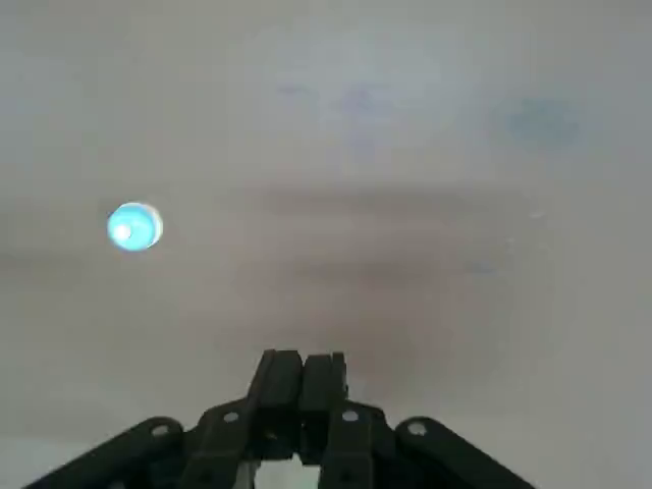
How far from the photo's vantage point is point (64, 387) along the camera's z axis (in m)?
0.62

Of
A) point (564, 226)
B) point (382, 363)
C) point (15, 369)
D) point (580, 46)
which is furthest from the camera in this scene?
point (15, 369)

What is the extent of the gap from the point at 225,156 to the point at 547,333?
1.618 ft

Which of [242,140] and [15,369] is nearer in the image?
[242,140]

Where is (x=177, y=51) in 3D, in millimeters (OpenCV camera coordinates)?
(-178, -233, 461)

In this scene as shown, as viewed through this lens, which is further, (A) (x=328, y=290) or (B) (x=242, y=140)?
(A) (x=328, y=290)

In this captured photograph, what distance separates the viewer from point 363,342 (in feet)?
1.85

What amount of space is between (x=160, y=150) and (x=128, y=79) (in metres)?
0.09

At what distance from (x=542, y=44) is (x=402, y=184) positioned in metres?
0.21

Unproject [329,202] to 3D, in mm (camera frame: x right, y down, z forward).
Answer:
(0, -59, 503)

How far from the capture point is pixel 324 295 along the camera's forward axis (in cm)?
54.3

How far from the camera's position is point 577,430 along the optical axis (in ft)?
1.93

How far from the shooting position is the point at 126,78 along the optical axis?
47.4 centimetres

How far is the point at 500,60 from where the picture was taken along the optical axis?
44.2cm

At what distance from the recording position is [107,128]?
49.3 centimetres

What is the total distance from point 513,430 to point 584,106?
46.4cm

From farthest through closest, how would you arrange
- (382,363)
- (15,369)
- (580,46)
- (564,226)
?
1. (15,369)
2. (382,363)
3. (564,226)
4. (580,46)

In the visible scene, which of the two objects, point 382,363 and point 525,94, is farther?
point 382,363

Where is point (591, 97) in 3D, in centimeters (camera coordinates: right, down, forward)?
(30.0, -17.4, 44.7)

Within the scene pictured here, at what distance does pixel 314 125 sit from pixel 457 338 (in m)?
0.35

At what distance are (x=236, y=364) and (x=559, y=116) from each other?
1.766 feet

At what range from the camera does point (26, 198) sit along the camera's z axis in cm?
52.8

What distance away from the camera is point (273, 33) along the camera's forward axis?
0.45 meters
